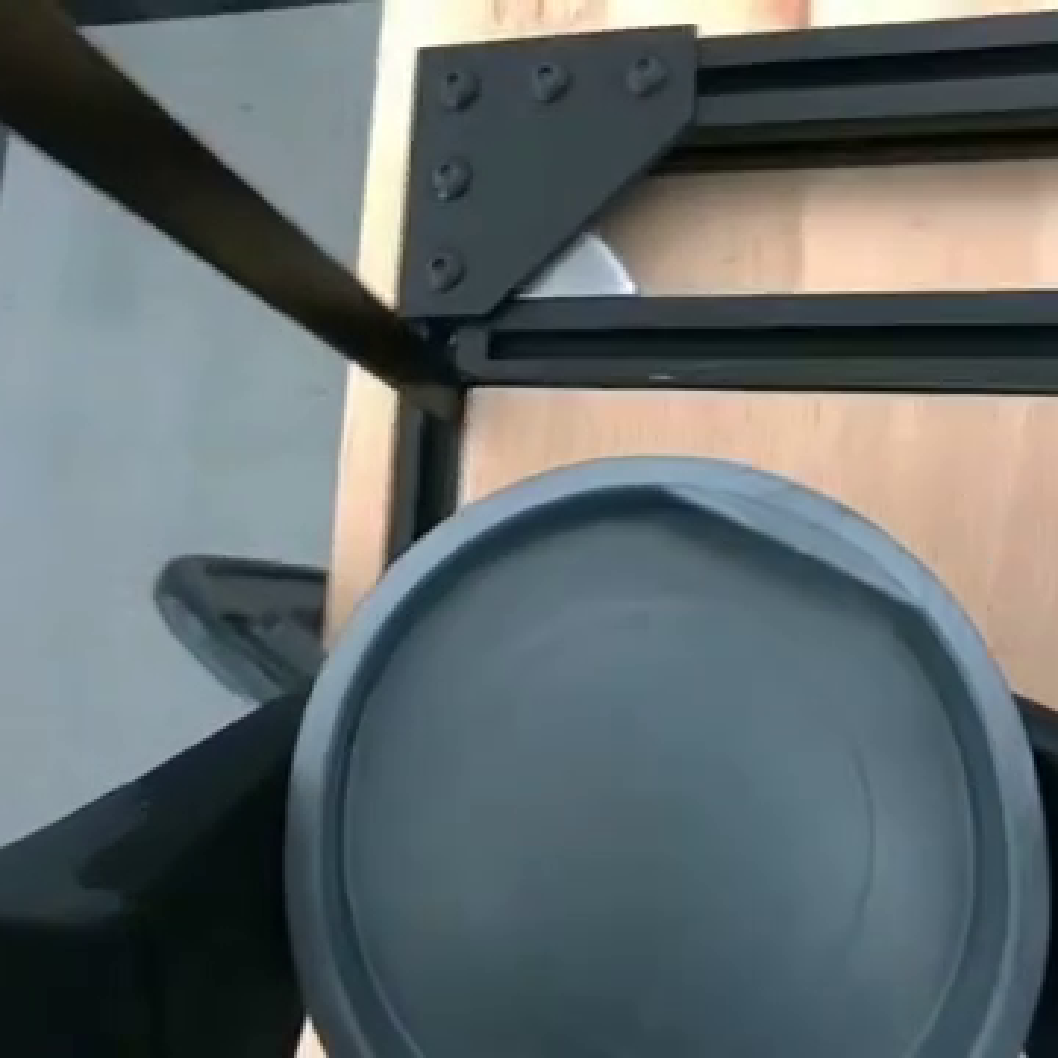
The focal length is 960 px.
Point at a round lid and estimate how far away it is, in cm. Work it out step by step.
Position in the image: (665, 797)
Edge pixels: (295, 758), (1030, 758)
Apparent size = 1030 - 295 = 735 px
Actual size ≈ 6.1 cm
Distance = focal length × actual size / apparent size = 960 × 6.1 / 735 = 8.0 cm
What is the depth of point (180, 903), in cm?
6.2
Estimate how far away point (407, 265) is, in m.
0.209
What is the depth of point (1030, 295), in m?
0.168
